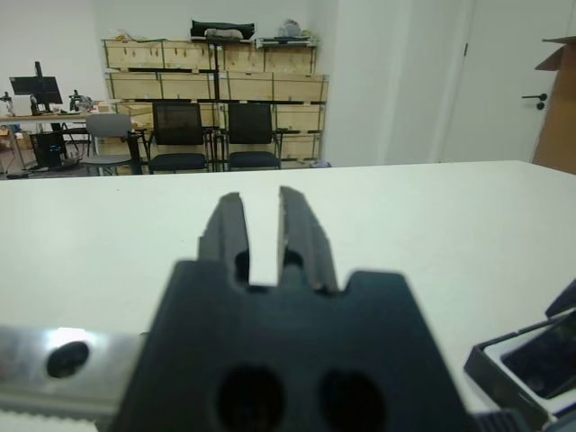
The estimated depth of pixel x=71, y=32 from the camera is 2766mm.
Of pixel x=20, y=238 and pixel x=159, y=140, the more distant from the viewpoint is pixel x=159, y=140.
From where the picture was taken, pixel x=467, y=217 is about 406mm away.
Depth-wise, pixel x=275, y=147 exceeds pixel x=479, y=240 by 2289mm.
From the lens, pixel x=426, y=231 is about 361mm away.
